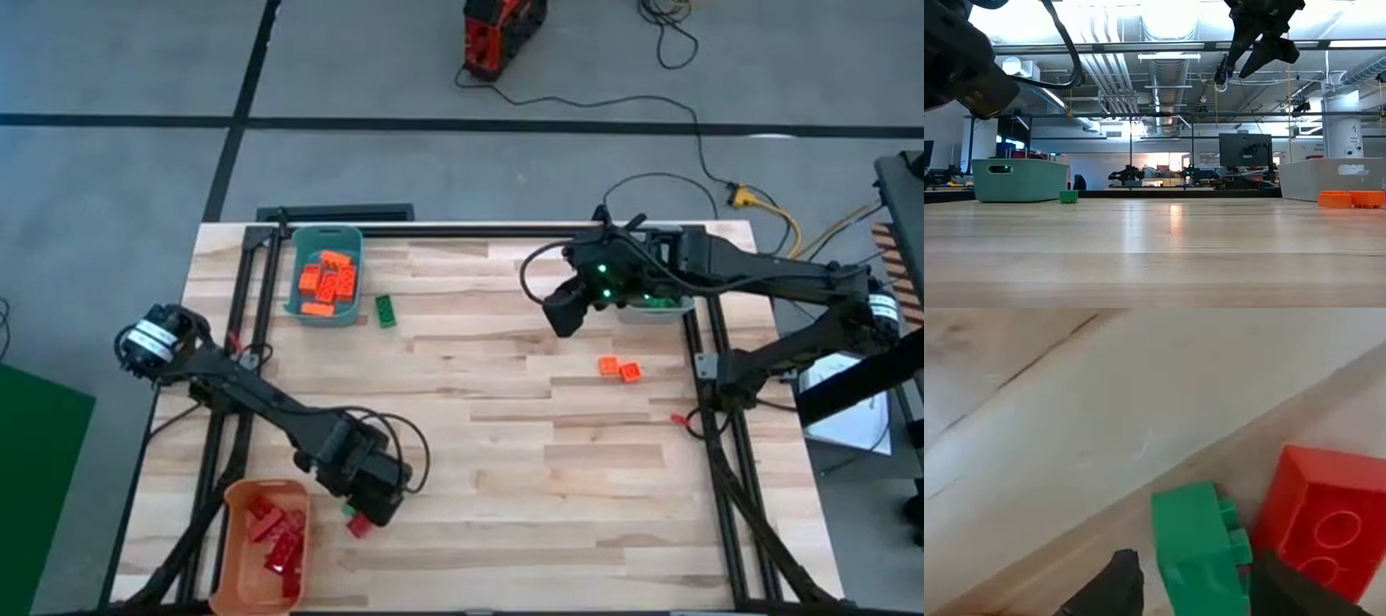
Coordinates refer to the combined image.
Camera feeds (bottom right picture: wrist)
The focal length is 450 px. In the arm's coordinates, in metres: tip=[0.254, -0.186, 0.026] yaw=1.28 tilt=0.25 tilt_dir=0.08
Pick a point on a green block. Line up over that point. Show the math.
Green block: pixel (1200, 561)
Going straight down, the gripper lands at: (1196, 565)
Error right in the image ≈ 0.001 m
Error up in the image ≈ 0.001 m
Image right, in the arm's axes = (cos(yaw), sin(yaw)) = (cos(1.28), sin(1.28)) = (0.287, 0.958)
Image up, in the arm's axes = (-sin(yaw), cos(yaw)) = (-0.958, 0.287)
Move = error right × image right + error up × image up = 0.001 × (0.287, 0.958) + 0.001 × (-0.958, 0.287) = (-0.001, 0.001) m
Goal = tip + move = (0.254, -0.186) + (-0.001, 0.001) = (0.253, -0.185) m
Distance to move = √((-0.001)² + 0.001²) = 0.001 m
Lined up before the move (within 0.02 m)? 0.001 < 0.02, so yes
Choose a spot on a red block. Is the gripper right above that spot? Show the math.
Red block: pixel (1328, 536)
Going straight down, the gripper lands at: (1196, 565)
Error right in the image ≈ 0.038 m
Error up in the image ≈ -0.001 m
Image right, in the arm's axes = (cos(yaw), sin(yaw)) = (cos(1.28), sin(1.28)) = (0.287, 0.958)
Image up, in the arm's axes = (-sin(yaw), cos(yaw)) = (-0.958, 0.287)
Move = error right × image right + error up × image up = 0.038 × (0.287, 0.958) + (-0.001) × (-0.958, 0.287) = (0.012, 0.036) m
Goal = tip + move = (0.254, -0.186) + (0.012, 0.036) = (0.266, -0.150) m
Distance to move = √(0.012² + 0.036²) = 0.038 m
Lined up (within 0.02 m)? 0.038 ≥ 0.02, so no
